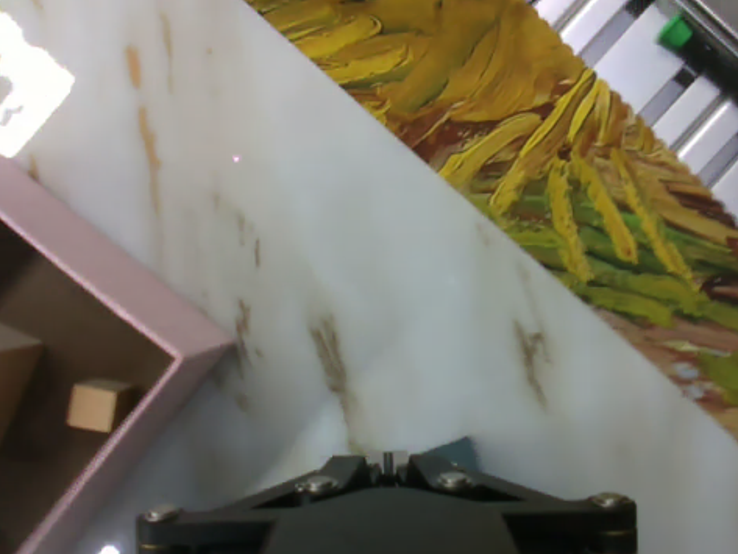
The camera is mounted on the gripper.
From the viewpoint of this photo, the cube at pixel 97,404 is 32.3 centimeters away.
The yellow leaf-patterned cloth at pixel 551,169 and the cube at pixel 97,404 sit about 23.4 centimeters from each other.
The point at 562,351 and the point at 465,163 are 10.0 centimeters apart.
